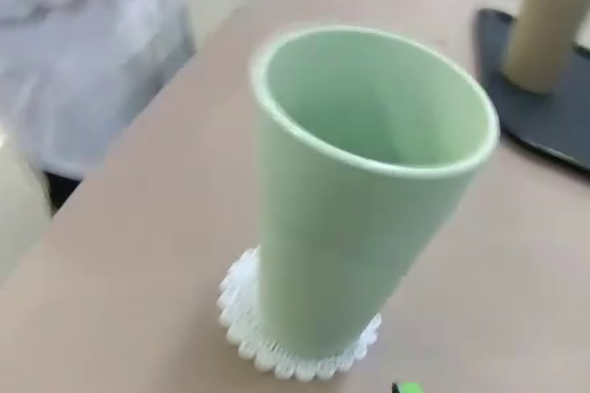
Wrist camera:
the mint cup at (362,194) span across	0.069 m
